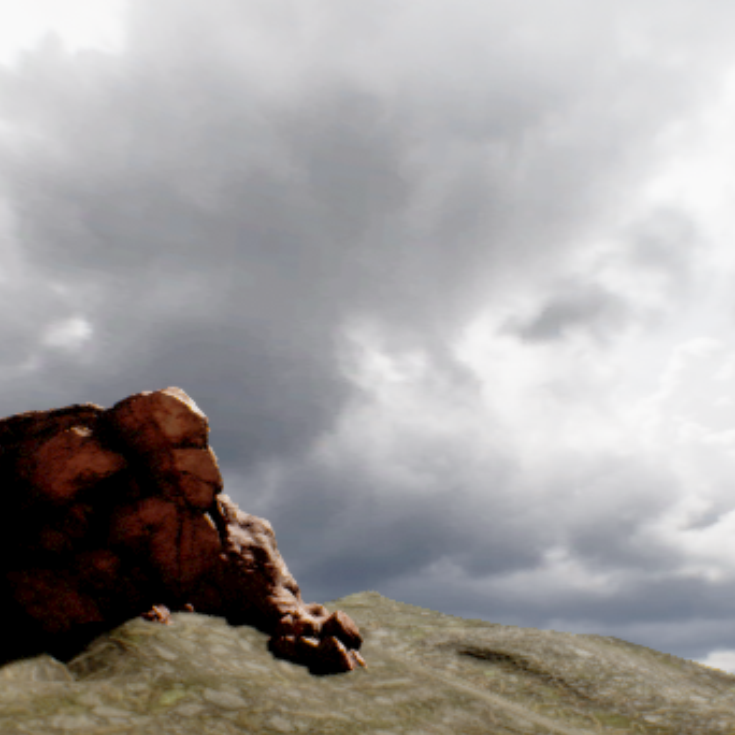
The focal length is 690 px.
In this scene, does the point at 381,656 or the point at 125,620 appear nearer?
the point at 125,620

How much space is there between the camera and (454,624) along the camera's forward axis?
67.3m

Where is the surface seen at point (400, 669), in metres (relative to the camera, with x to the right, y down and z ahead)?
(1.27, 10.69, 23.45)

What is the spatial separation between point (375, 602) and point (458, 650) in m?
32.8

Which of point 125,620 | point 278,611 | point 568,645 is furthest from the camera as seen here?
point 568,645

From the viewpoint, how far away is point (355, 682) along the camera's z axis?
21475 mm

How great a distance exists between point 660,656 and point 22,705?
185 feet

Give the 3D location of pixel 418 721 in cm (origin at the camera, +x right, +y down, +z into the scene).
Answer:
(155, 1037, 1934)

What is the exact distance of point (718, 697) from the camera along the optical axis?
46500 millimetres

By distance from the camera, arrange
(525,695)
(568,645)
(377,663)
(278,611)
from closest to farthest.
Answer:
(377,663) → (278,611) → (525,695) → (568,645)

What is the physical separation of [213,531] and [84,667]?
768cm

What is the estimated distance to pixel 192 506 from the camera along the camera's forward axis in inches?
1008

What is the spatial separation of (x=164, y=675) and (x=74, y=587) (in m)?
4.70

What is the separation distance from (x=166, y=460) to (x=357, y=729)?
480 inches

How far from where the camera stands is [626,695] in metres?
37.2

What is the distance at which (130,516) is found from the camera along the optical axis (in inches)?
970

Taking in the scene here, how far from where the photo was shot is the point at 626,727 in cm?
3274

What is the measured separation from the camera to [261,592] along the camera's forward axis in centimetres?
2615

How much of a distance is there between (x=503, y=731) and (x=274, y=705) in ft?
22.3

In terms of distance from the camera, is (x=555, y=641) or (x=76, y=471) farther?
(x=555, y=641)

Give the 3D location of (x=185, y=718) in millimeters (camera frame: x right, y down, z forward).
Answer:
(-4280, 8613, 16751)

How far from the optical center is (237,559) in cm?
2693

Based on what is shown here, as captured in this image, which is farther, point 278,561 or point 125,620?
point 278,561
